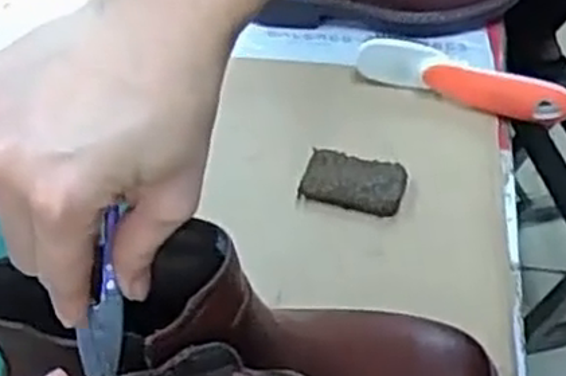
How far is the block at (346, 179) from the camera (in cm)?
63.6
